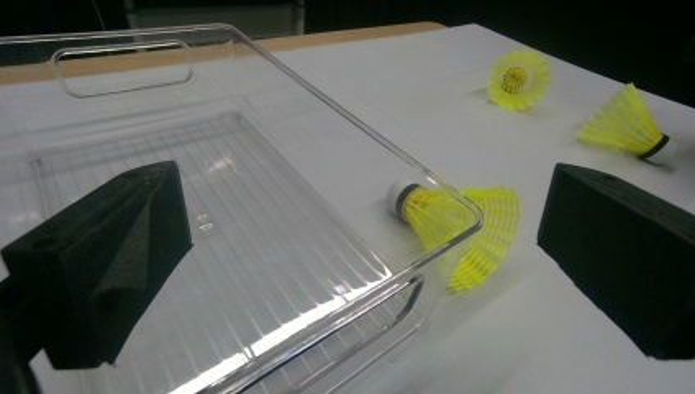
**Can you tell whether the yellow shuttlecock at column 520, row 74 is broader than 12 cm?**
nope

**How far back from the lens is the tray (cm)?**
Approximately 19.9 cm.

